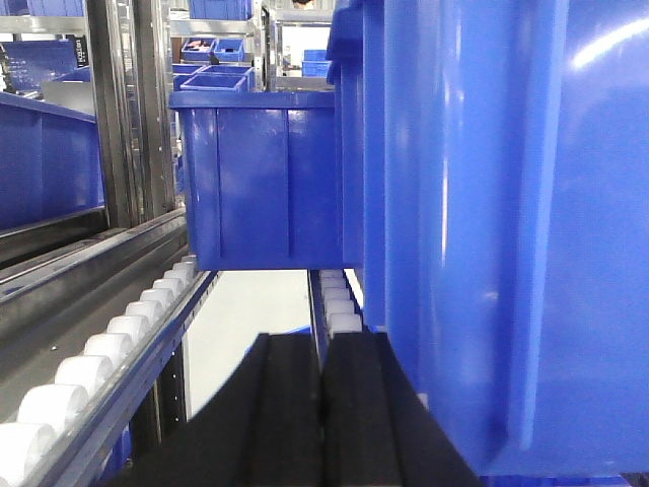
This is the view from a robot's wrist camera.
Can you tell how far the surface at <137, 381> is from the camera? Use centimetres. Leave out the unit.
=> 36.9
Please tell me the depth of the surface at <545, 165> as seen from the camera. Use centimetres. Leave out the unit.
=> 14.5
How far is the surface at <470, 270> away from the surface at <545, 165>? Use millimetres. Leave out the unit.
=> 38
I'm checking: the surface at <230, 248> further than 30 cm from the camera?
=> yes
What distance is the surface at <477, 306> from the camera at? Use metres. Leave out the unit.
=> 0.161
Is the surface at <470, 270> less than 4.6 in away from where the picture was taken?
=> no
